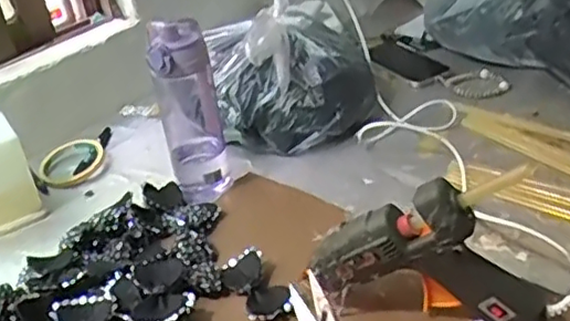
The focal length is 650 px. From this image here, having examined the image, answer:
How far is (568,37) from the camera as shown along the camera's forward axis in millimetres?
902

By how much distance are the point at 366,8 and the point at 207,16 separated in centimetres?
30.5

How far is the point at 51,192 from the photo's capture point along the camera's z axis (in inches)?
33.63

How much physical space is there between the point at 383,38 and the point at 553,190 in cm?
48.9

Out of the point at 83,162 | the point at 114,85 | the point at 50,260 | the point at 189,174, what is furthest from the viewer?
the point at 114,85

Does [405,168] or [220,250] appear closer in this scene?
[220,250]

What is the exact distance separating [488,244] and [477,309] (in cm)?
13.7

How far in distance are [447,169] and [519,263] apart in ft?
0.564

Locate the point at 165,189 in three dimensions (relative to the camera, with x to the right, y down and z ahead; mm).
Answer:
(-146, 36, 787)

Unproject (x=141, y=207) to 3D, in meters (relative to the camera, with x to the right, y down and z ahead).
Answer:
(-0.167, 0.055, 0.755)

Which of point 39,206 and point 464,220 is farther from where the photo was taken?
point 39,206

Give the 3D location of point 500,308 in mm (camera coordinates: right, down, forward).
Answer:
(178, 122, 540)

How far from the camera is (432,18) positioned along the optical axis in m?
1.057

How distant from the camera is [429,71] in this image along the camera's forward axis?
1.106 metres

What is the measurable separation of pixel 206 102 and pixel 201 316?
0.284 m

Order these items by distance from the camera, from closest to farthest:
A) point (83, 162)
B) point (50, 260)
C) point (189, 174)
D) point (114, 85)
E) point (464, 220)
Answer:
point (464, 220) → point (50, 260) → point (189, 174) → point (83, 162) → point (114, 85)

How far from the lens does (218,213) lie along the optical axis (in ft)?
2.466

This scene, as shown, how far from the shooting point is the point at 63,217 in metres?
0.795

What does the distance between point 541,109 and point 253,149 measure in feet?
1.374

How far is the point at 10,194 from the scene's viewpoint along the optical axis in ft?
2.529

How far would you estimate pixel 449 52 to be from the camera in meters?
1.092

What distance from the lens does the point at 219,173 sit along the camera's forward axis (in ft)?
2.563

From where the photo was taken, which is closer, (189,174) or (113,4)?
(189,174)
